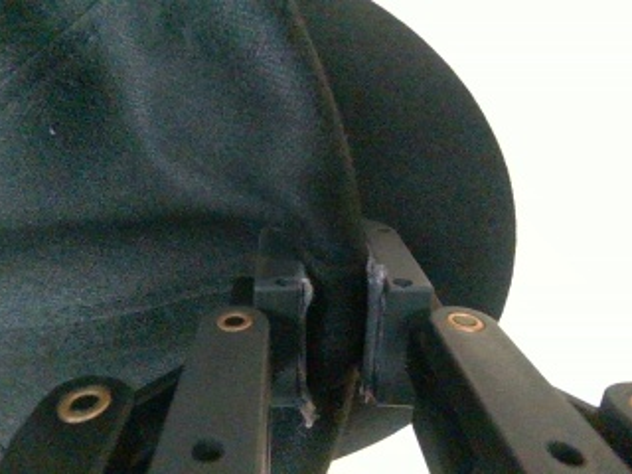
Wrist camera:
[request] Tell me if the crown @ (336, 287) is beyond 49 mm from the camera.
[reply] Yes
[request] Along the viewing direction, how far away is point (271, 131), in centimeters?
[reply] 9.3 cm
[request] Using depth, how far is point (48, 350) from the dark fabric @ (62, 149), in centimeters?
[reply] 7.0 cm
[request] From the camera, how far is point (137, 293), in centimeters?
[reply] 13.1 cm
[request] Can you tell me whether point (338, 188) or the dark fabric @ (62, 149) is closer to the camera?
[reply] Point (338, 188)
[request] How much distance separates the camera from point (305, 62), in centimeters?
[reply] 8.5 cm
